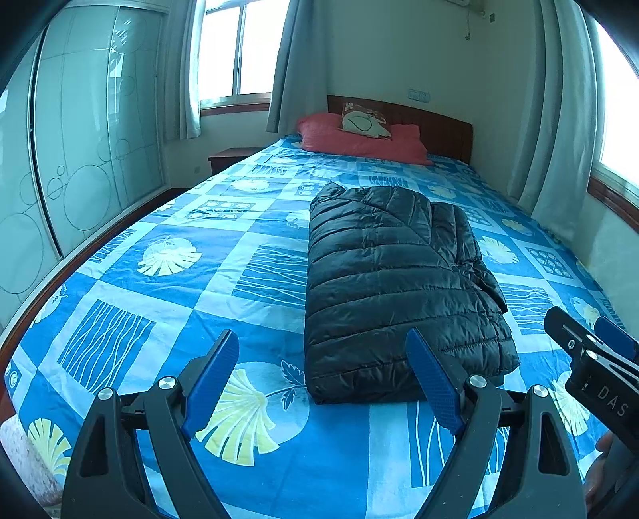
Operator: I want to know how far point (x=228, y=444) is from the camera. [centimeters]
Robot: 18.1 cm
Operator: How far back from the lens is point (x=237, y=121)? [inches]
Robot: 68.4 in
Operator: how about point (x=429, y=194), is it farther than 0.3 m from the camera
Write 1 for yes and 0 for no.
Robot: 1
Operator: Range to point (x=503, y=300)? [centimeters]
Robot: 25.0 cm
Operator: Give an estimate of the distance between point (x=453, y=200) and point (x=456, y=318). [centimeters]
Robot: 78.1 cm
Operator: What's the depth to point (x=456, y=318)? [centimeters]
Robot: 22.4 cm
